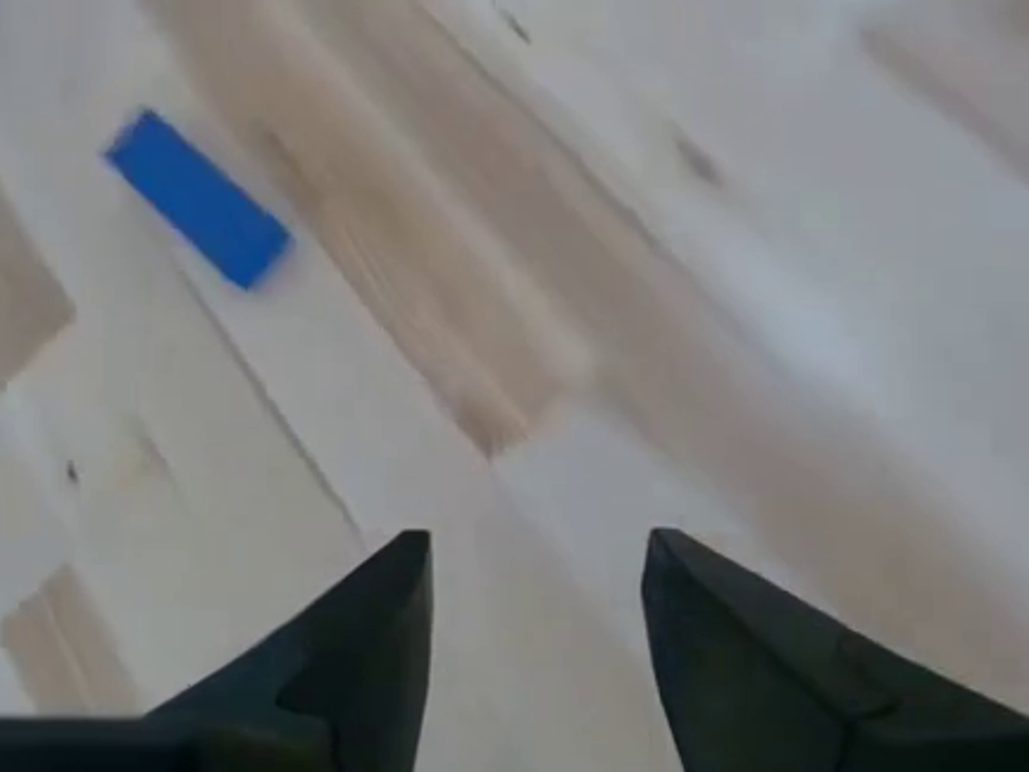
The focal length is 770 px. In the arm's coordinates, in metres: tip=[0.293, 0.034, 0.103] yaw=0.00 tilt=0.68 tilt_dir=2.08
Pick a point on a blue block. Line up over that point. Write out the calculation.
Blue block: pixel (201, 201)
Where the gripper would land: (649, 584)
Error right in the image ≈ -0.160 m
Error up in the image ≈ 0.145 m
Image right, in the arm's axes = (cos(yaw), sin(yaw)) = (cos(0.00), sin(0.00)) = (1.000, 0.000)
Image up, in the arm's axes = (-sin(yaw), cos(yaw)) = (0.000, 1.000)
Move = error right × image right + error up × image up = -0.160 × (1.000, 0.000) + 0.145 × (0.000, 1.000) = (-0.160, 0.145) m
New position = tip + move = (0.293, 0.034) + (-0.160, 0.145) = (0.133, 0.179) m
Distance to move = √((-0.160)² + 0.145²) = 0.216 m
Lined up already (within 0.02 m)? 0.216 ≥ 0.02, so no
